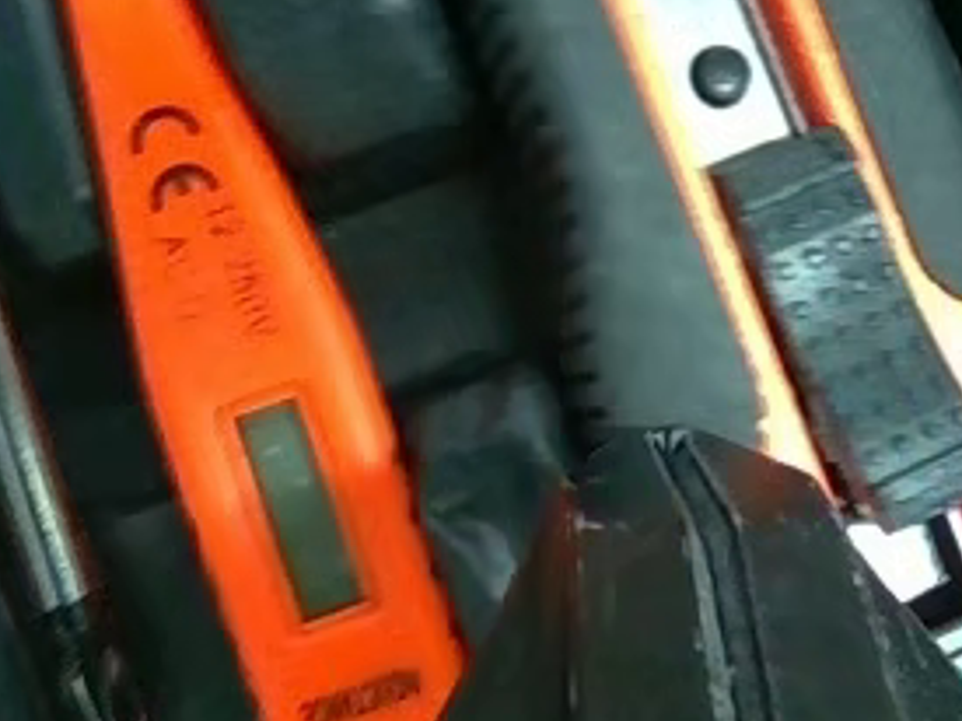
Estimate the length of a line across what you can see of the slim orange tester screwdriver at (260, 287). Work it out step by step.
Physical size ≈ 1.5 cm
Edges: (134, 333), (328, 263)
Size in pixels = √((328 - 134)² + (333 - 263)²) = 206 px
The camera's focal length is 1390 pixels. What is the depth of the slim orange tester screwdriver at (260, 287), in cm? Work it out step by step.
Depth = focal length × physical size / size in pixels = 1390 × 1.5 / 206 = 10.1 cm
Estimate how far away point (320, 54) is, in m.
0.107
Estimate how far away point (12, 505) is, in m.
0.110
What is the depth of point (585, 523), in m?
0.084
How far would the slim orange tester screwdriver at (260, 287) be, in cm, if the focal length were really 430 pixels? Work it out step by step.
Depth = focal length × physical size / size in pixels = 430 × 1.5 / 206 = 3.1 cm
